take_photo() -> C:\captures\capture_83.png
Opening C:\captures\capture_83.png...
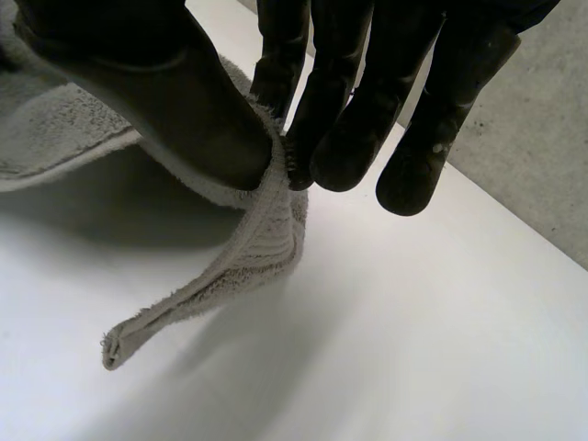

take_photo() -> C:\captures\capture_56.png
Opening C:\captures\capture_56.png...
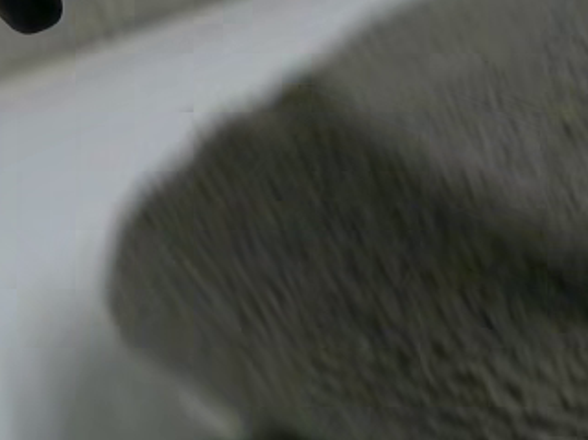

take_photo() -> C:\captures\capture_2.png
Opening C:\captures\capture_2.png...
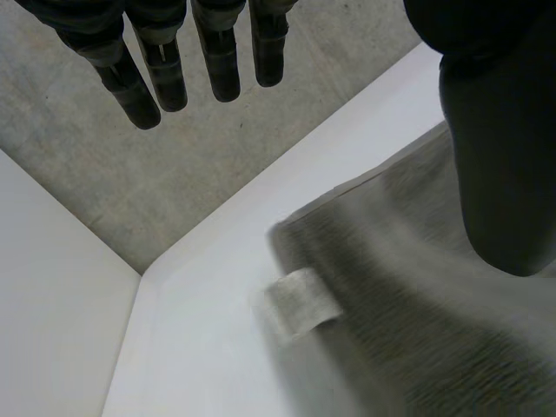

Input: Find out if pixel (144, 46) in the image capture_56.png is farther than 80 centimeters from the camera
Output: no
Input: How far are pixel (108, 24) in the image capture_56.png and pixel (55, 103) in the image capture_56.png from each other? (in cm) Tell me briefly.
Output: roughly 15.2 centimeters
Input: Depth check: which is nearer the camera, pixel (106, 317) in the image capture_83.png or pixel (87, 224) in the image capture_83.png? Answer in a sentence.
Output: I'd say pixel (106, 317) in the image capture_83.png.
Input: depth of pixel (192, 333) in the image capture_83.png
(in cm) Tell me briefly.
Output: 23.3 centimeters from the camera.
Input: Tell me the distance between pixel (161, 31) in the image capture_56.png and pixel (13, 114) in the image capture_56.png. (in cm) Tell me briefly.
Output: Looks like 17.0 centimeters.
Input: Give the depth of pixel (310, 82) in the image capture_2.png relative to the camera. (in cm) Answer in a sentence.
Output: The camera is 69.2 centimeters from pixel (310, 82) in the image capture_2.png.
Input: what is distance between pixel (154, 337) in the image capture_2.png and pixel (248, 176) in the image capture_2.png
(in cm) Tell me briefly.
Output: Approximately 37.6 centimeters.
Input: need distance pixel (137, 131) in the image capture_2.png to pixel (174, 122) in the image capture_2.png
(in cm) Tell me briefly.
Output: Close to 6.9 centimeters.
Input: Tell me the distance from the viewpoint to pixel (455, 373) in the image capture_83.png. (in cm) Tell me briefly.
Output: Depth: 29.9 centimeters.
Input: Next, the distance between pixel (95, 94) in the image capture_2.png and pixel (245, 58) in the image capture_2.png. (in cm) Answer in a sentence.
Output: It's about 28.0 centimeters.
